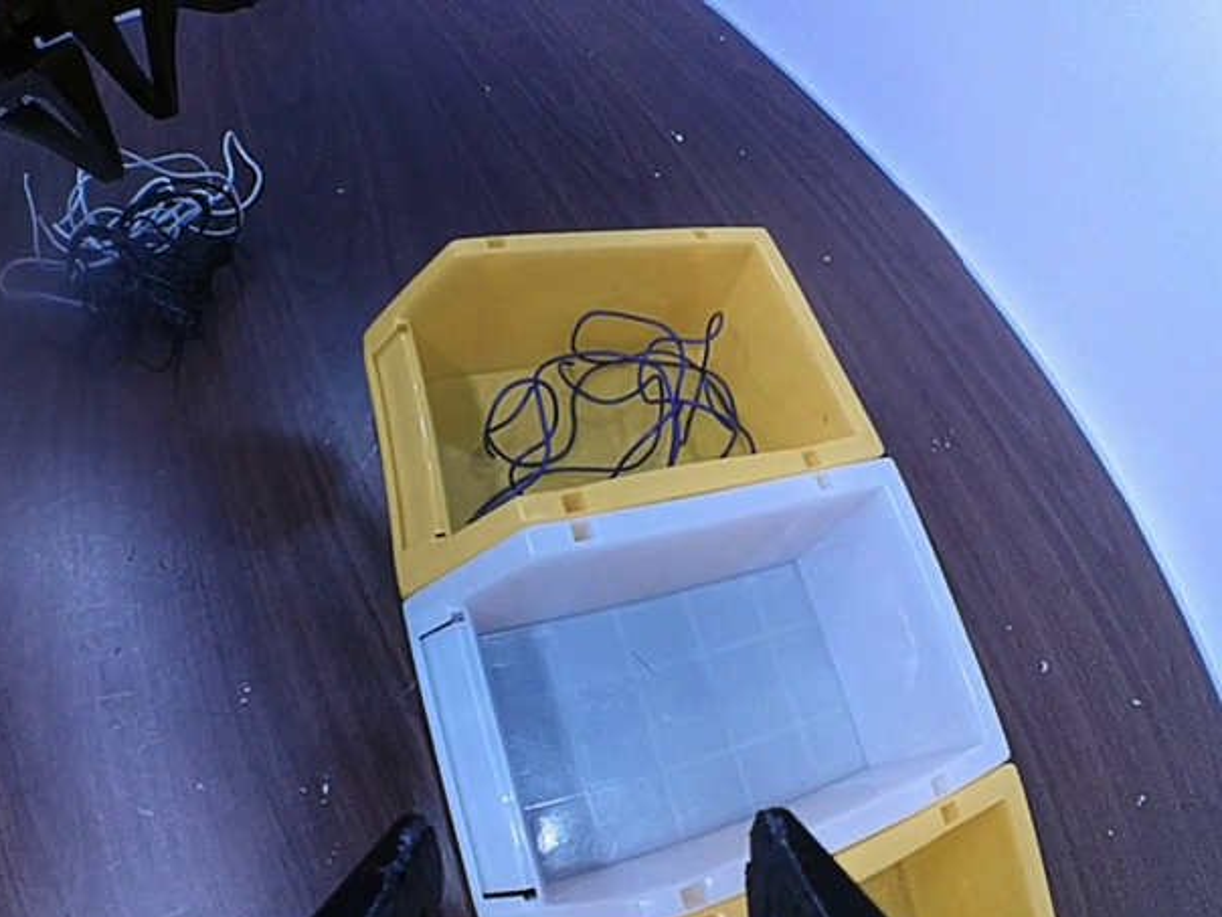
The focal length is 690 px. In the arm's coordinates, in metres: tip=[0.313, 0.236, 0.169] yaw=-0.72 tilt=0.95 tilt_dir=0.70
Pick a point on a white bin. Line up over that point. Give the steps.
White bin: pixel (901, 547)
Spot straight below the gripper: (521, 845)
Error right in the picture ~ 0.130 m
Error up in the picture ~ 0.094 m
Picture right, in the arm's axes = (cos(yaw), sin(yaw)) = (cos(-0.72), sin(-0.72)) = (0.752, -0.659)
Picture up, in the arm's axes = (-sin(yaw), cos(yaw)) = (0.659, 0.752)
Move = error right * picture right + error up * picture up = 0.130 * (0.752, -0.659) + 0.094 * (0.659, 0.752) = (0.160, -0.015) m
New position = tip + move = (0.313, 0.236) + (0.160, -0.015) = (0.473, 0.221) m
Length of the move = sqrt(0.160**2 + (-0.015)**2) = 0.161 m
Already lined up (within 0.02 m)? 0.161 >= 0.02, so no
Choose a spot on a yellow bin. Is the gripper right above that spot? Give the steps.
Yellow bin: pixel (413, 347)
Spot straight below the gripper: (521, 845)
Error right in the picture ~ -0.048 m
Error up in the picture ~ 0.182 m
Picture right, in the arm's axes = (cos(yaw), sin(yaw)) = (cos(-0.72), sin(-0.72)) = (0.752, -0.659)
Picture up, in the arm's axes = (-sin(yaw), cos(yaw)) = (0.659, 0.752)
Move = error right * picture right + error up * picture up = -0.048 * (0.752, -0.659) + 0.182 * (0.659, 0.752) = (0.084, 0.168) m
New position = tip + move = (0.313, 0.236) + (0.084, 0.168) = (0.397, 0.404) m
Length of the move = sqrt(0.084**2 + 0.168**2) = 0.188 m
Lined up (within 0.02 m)? 0.188 >= 0.02, so no
